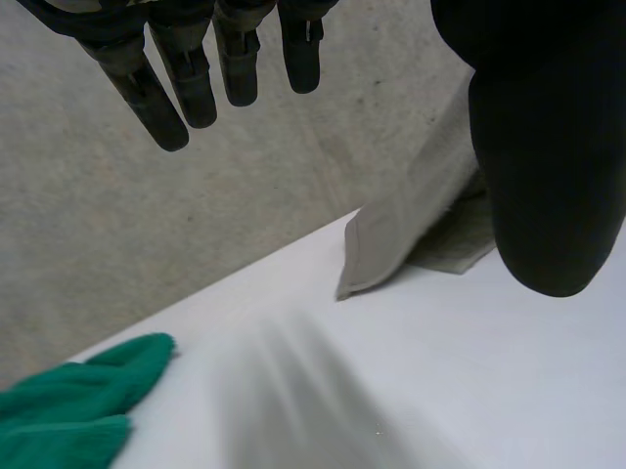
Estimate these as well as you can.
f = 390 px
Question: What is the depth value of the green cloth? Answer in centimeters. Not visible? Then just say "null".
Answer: I'd estimate 31.6 cm.

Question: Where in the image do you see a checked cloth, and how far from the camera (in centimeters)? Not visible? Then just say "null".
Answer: null

